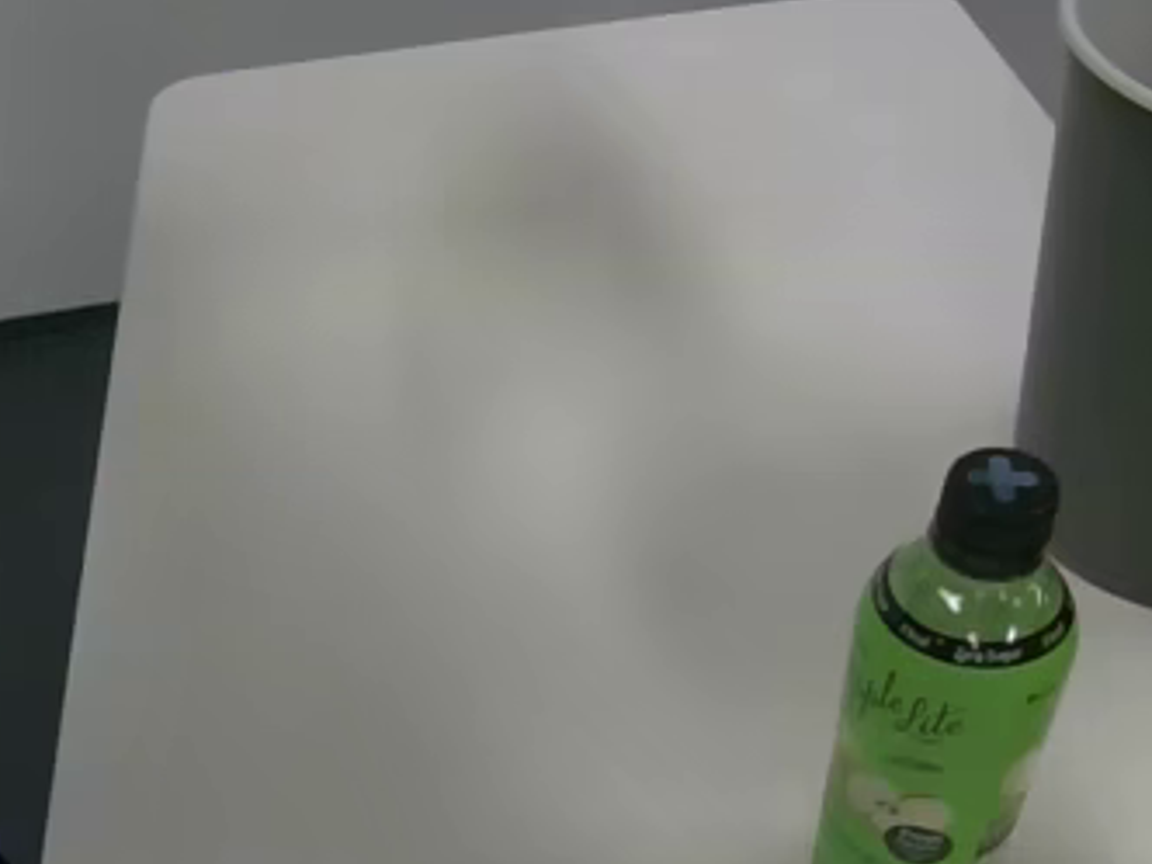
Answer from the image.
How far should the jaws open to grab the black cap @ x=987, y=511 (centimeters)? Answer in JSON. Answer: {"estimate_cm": 3.0}
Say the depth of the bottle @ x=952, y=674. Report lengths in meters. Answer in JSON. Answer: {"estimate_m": 0.379}
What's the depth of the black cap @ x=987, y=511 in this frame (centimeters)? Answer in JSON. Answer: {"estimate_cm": 35.6}
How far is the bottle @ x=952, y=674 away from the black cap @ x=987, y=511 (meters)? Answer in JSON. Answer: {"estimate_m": 0.049}
